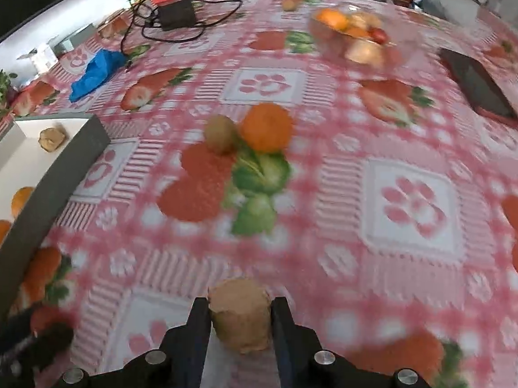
the kiwi seen at (x=221, y=134) / the tray seen at (x=14, y=215) distance: 18 centimeters
the kiwi seen at (x=221, y=134) or the tan walnut seen at (x=240, y=315) nearer camera: the tan walnut
3D distance between the blue cloth seen at (x=97, y=72) and the tan walnut seen at (x=240, y=315): 39 centimeters
